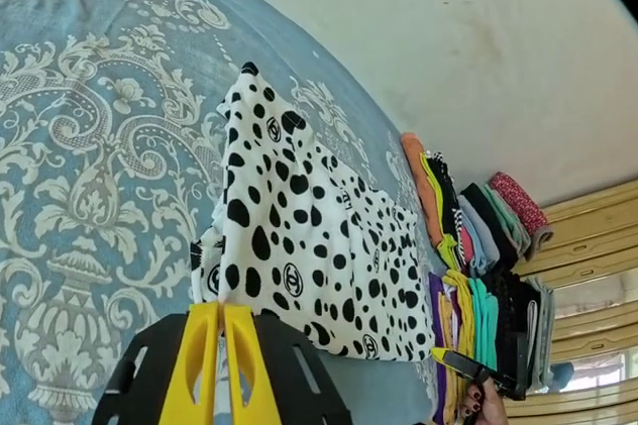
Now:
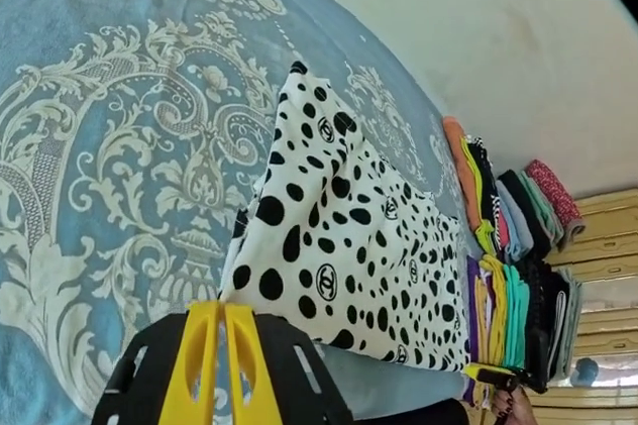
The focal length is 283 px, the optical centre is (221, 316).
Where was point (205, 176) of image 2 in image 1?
[96, 192]
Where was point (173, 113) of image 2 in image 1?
[70, 127]
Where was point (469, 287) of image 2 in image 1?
[432, 301]
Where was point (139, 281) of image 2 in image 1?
[7, 310]
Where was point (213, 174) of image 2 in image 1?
[107, 189]
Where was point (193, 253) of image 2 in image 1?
[72, 278]
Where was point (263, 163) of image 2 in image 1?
[175, 174]
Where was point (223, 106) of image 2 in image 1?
[131, 117]
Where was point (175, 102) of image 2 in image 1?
[75, 115]
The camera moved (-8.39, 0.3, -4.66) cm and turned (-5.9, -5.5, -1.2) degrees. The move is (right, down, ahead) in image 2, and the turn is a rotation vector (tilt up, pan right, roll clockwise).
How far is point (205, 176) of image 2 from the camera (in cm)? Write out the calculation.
Same point in image 1: (96, 192)
Lens distortion: too large to triangulate
Depth ≈ 30.8 cm
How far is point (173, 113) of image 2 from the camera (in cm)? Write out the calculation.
Same point in image 1: (70, 127)
Lens distortion: too large to triangulate
Depth ≈ 29.2 cm
